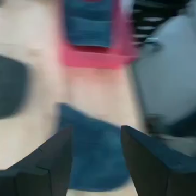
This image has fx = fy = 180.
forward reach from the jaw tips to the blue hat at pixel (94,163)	0.161 m.
